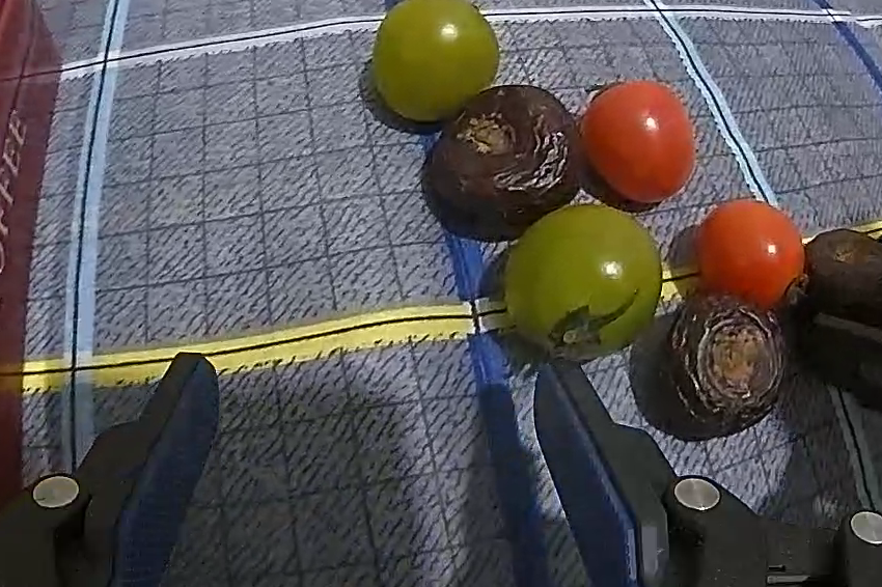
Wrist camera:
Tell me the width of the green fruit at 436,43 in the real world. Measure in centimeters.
around 3.6 cm
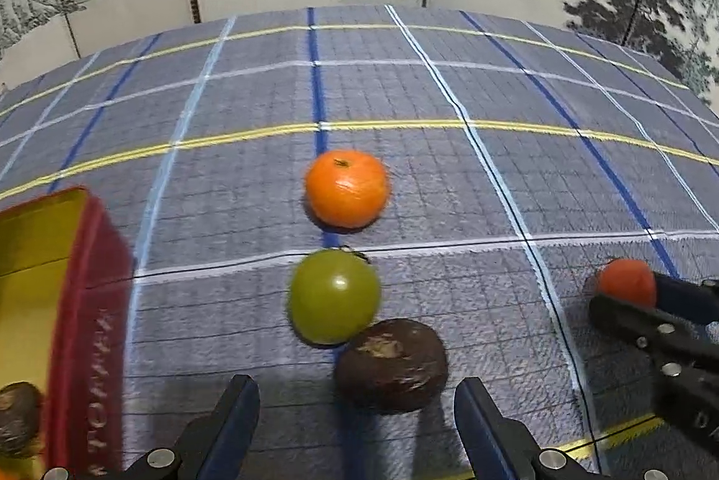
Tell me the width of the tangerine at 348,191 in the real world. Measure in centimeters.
around 3.9 cm
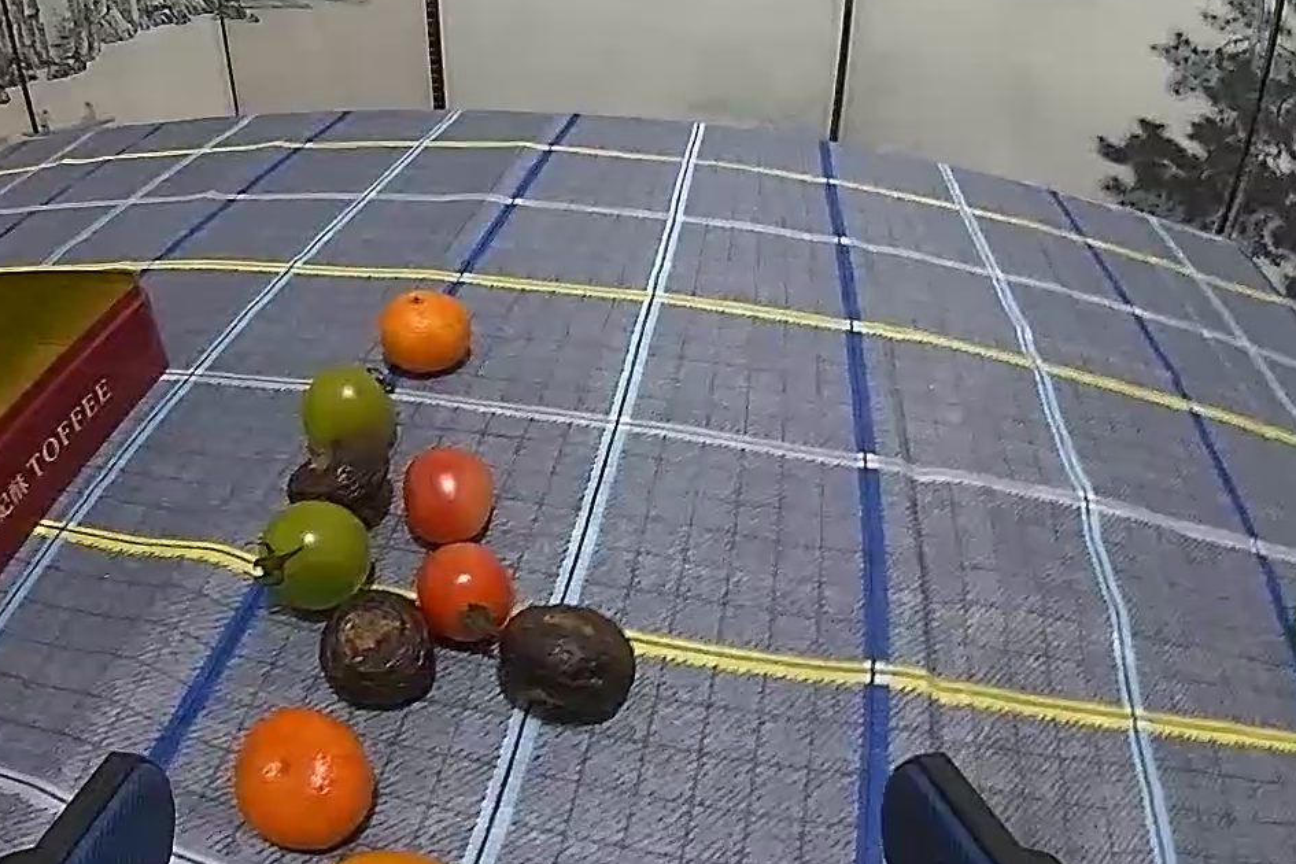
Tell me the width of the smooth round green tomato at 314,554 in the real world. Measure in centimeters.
around 3.5 cm
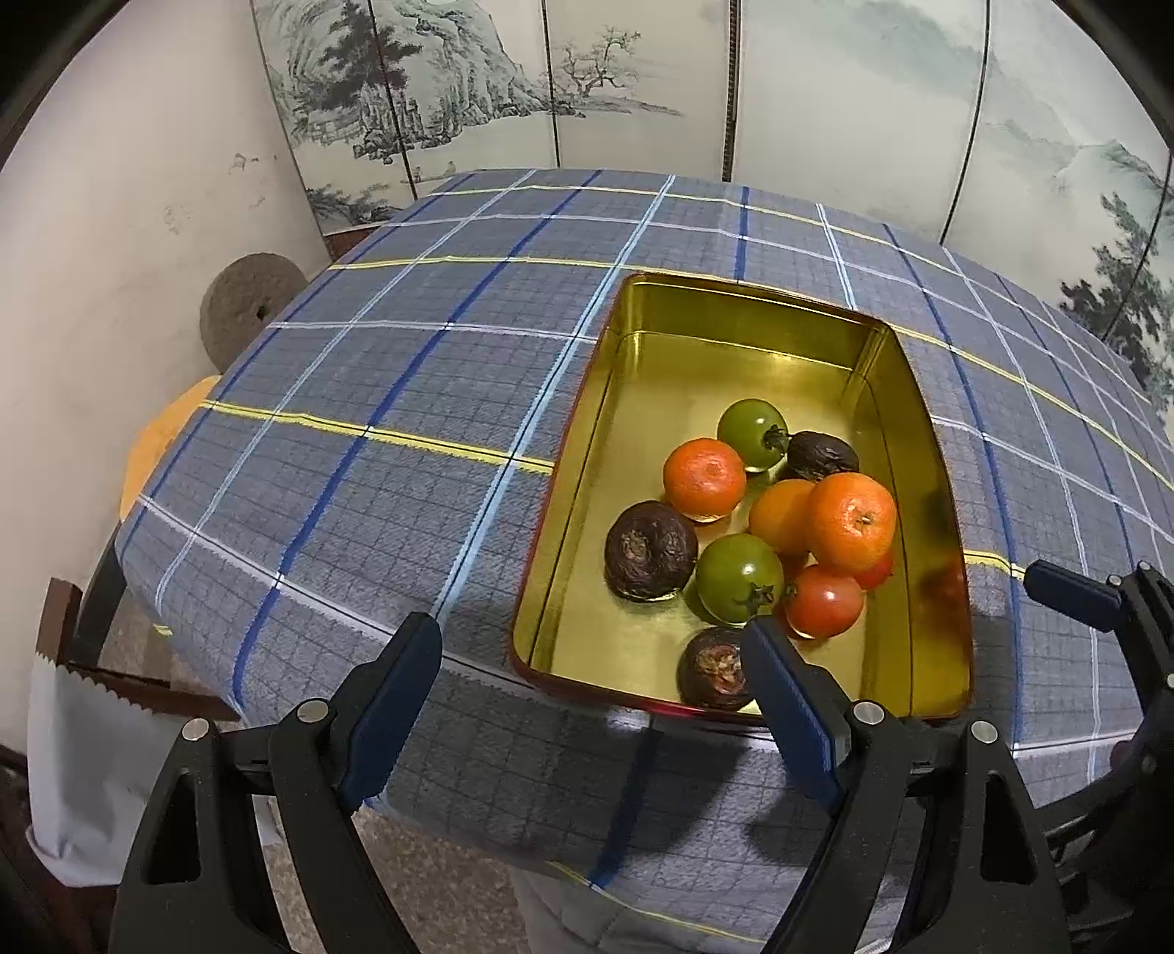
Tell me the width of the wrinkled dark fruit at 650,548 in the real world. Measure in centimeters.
around 3.8 cm
